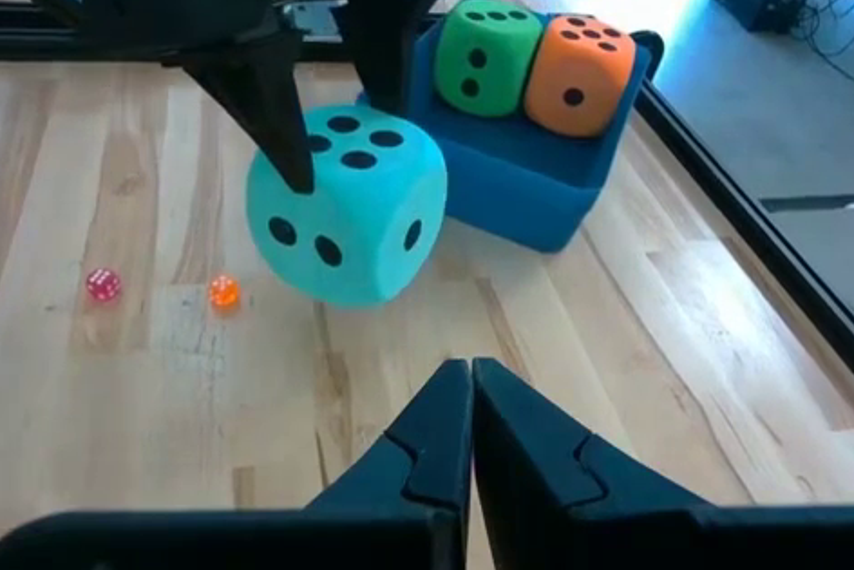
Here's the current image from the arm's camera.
the teal die at x=348, y=205 horizontal side vs hand: left
forward end effector travel left to the teal die at x=348, y=205: 6.7 in
